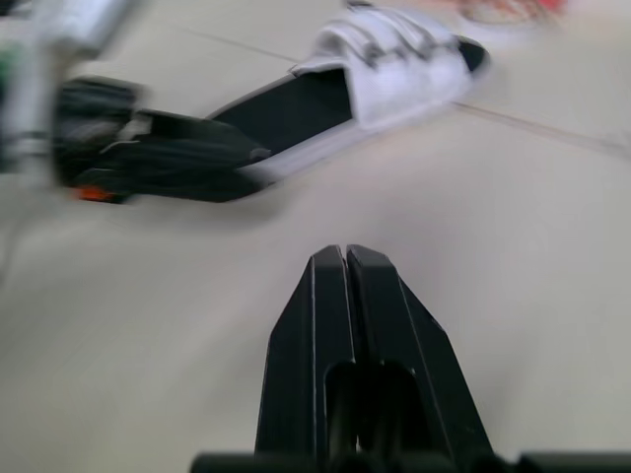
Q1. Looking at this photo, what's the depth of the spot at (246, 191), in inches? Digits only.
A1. 8.4

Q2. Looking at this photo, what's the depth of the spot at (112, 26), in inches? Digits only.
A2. 6.7

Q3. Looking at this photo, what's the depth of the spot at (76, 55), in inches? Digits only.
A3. 6.7

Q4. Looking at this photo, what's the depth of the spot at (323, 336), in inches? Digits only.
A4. 2.5

